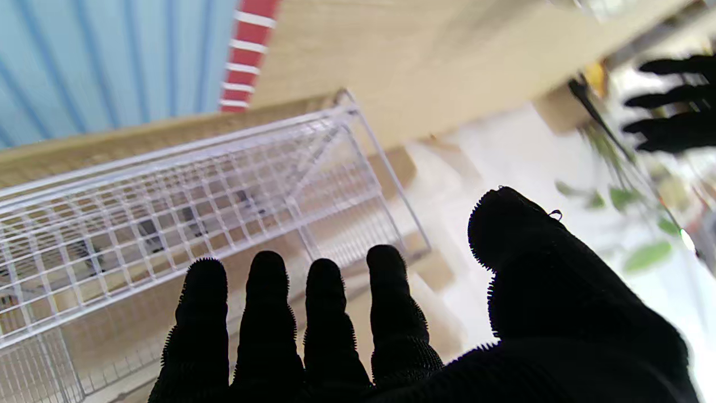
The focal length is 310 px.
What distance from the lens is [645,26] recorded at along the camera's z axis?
0.668 metres

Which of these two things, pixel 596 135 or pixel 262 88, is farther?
pixel 596 135

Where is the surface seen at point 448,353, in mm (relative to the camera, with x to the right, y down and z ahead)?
(162, 272, 557)

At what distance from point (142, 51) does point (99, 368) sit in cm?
37.7

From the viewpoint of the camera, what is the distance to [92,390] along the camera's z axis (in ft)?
1.104

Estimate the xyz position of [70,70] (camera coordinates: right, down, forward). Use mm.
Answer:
(-143, -65, 148)

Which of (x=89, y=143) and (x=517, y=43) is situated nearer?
(x=89, y=143)

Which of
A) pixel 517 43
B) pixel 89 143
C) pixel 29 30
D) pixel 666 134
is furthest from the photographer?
pixel 517 43

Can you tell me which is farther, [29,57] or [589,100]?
[589,100]

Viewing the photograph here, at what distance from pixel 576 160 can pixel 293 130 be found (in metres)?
0.896

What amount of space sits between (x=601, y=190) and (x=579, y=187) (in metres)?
0.078

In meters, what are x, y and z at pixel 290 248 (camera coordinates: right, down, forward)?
(-0.106, 0.073, 0.483)

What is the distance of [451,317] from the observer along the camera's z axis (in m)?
0.585

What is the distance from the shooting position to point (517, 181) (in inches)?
31.47

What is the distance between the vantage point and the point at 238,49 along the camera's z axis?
0.189m

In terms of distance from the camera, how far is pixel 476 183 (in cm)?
75.5

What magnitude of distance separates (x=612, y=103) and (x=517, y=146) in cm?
67.3

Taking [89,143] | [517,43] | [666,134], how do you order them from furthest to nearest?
[517,43]
[666,134]
[89,143]

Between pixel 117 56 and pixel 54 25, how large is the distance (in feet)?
0.093

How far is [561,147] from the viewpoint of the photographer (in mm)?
876

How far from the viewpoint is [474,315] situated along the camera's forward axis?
61.1cm

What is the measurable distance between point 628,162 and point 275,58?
1118 millimetres

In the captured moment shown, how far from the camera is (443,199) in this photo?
2.287 feet
